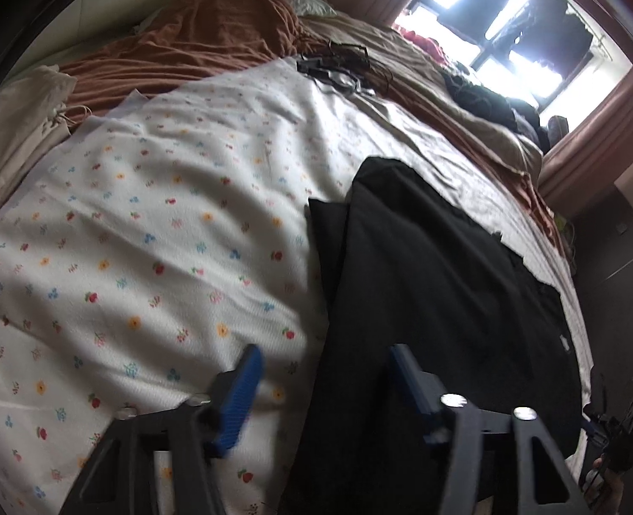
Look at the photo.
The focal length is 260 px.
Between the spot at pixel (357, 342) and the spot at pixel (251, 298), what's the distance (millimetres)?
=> 68 mm
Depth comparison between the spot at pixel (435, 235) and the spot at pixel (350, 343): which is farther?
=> The spot at pixel (435, 235)
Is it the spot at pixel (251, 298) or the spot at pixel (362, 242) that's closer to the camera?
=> The spot at pixel (251, 298)
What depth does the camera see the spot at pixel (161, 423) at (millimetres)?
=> 59 mm
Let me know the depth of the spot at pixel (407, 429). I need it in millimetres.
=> 110 mm
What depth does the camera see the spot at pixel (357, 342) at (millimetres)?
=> 137 mm
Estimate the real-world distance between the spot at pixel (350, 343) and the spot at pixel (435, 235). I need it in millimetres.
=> 146 mm
